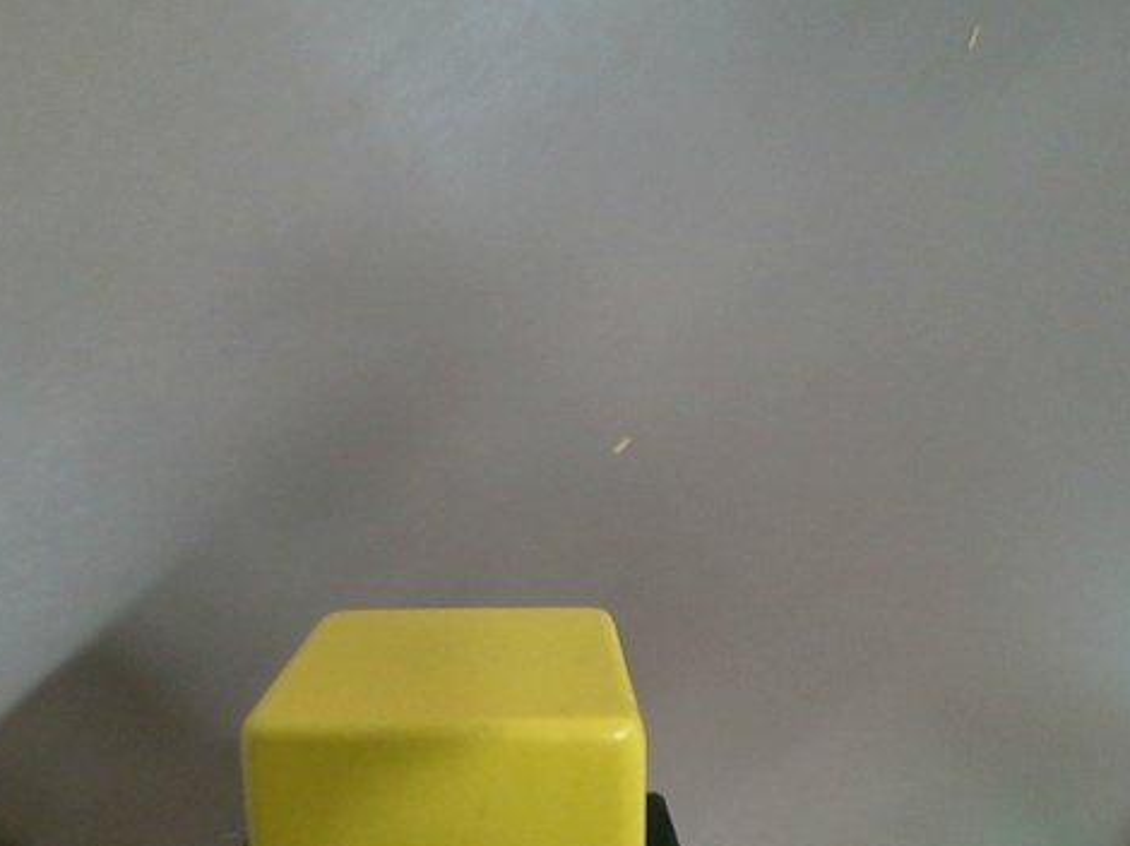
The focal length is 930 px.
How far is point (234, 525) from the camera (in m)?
0.461
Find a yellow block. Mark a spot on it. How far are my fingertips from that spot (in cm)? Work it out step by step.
Where the fingertips would meet: pixel (466, 840), depth: about 16.4 cm
Yellow block: pixel (443, 760), depth: about 11.1 cm
Ahead = object depth - fingertip depth = 11.1 - 16.4 = -5.3 cm
Right of the fingertips: about 0.1 cm
Down from the fingertips: about -2.9 cm
Distance = sqrt(ahead^2 + right^2 + down^2) = sqrt((-5.3)^2 + 0.1^2 + (-2.9)^2) = 6.0 cm
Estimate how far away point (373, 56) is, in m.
0.395
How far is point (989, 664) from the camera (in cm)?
53.3
